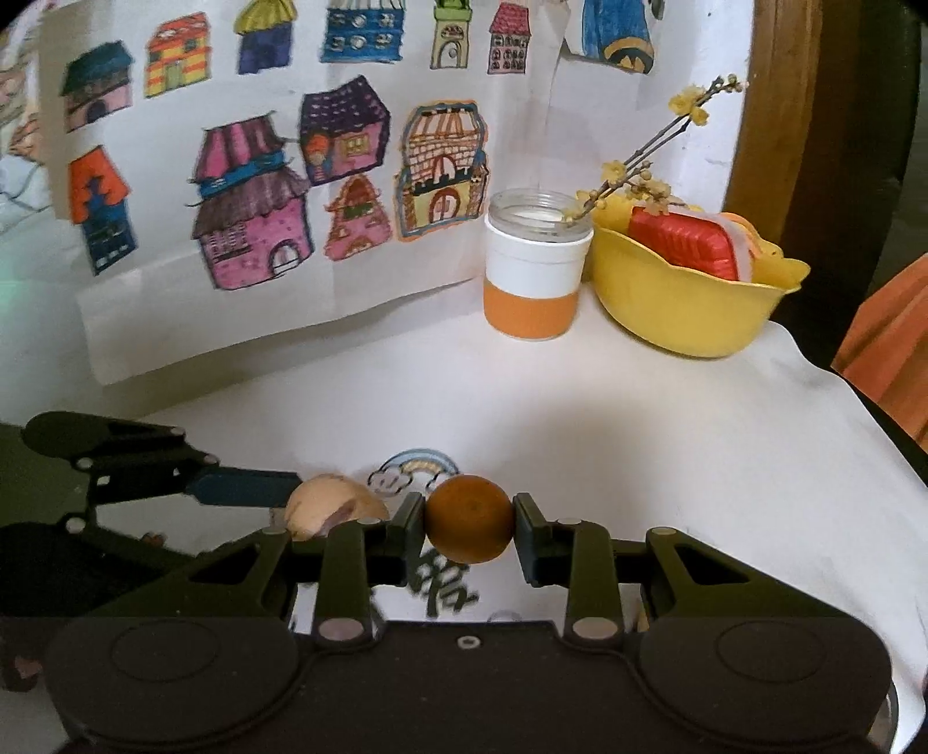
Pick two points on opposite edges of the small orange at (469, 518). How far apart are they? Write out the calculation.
Real size ≈ 2.9 cm
Edge pixels: (469, 475), (469, 564)
Size in the image = 564 - 475 = 89 px
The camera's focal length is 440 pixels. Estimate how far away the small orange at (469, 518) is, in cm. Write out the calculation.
Depth = focal length * real size / size in the image = 440 * 2.9 / 89 = 14.3 cm
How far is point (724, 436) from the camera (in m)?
0.279
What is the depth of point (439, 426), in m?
0.278
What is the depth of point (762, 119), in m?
0.299
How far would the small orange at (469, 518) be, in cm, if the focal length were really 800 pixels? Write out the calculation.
Depth = focal length * real size / size in the image = 800 * 2.9 / 89 = 26.1 cm
